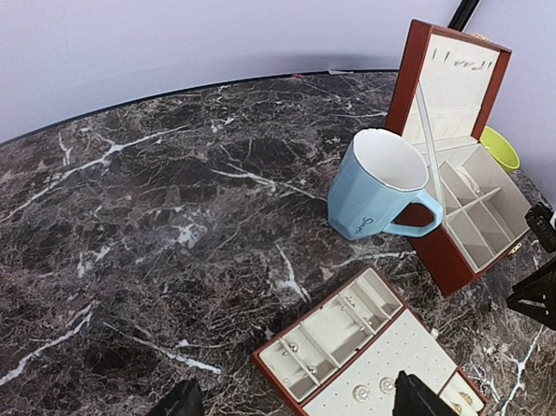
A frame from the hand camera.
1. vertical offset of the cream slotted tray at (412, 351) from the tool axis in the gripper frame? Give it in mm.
140 millimetres down
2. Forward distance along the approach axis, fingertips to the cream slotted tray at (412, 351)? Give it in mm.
147 millimetres
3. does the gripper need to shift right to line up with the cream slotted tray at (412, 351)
yep
